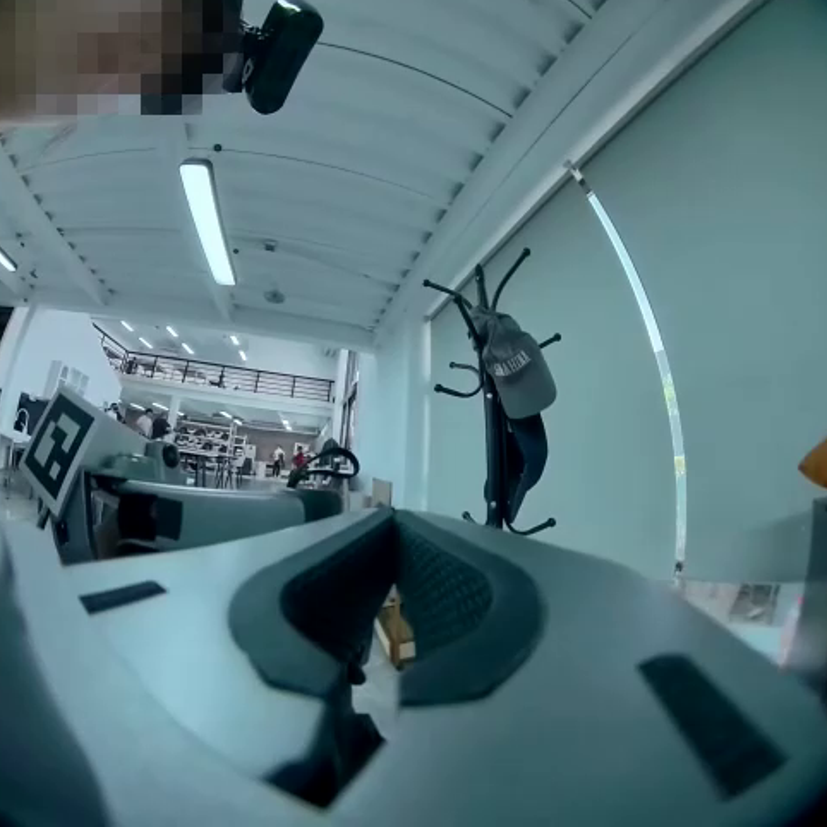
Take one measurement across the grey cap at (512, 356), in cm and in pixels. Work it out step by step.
Real size: about 22.8 cm
Endpoints: (492, 312), (537, 413)
Apparent size = sqrt((537 - 492)^2 + (413 - 312)^2) = 111 px
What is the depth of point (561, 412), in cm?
104.8
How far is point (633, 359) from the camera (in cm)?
76.3
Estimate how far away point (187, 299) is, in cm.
248.6
